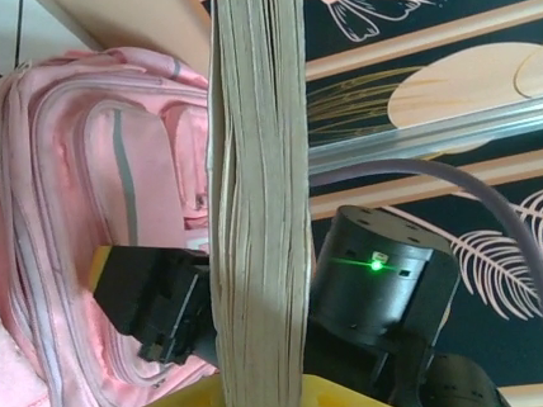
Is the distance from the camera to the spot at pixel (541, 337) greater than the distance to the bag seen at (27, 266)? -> yes
